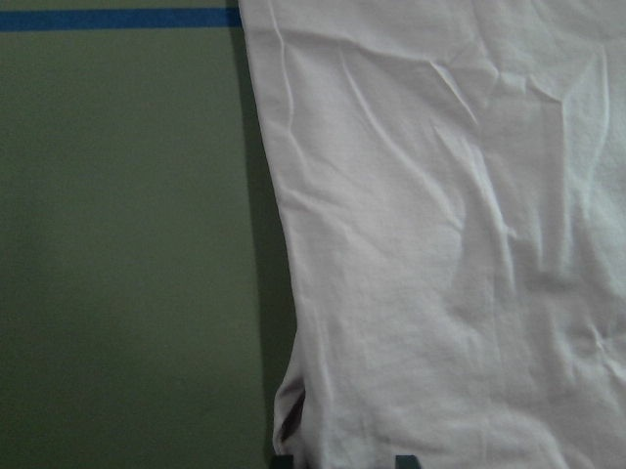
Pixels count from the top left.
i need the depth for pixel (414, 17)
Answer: It's roughly 8.6 inches from the lens.
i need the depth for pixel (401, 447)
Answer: It's roughly 6.8 inches from the lens.
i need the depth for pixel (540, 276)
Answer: It's roughly 7.7 inches from the lens.
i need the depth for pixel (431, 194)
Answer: It's roughly 7.8 inches from the lens.
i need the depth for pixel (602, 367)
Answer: It's roughly 7.5 inches from the lens.
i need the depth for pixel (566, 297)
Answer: It's roughly 7.6 inches from the lens.
